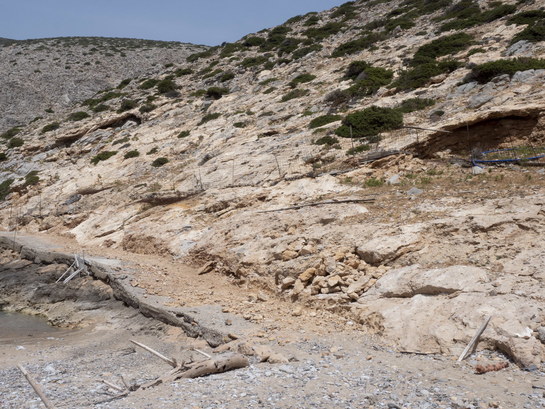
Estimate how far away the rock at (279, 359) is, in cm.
685.0
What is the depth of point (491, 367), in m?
6.550
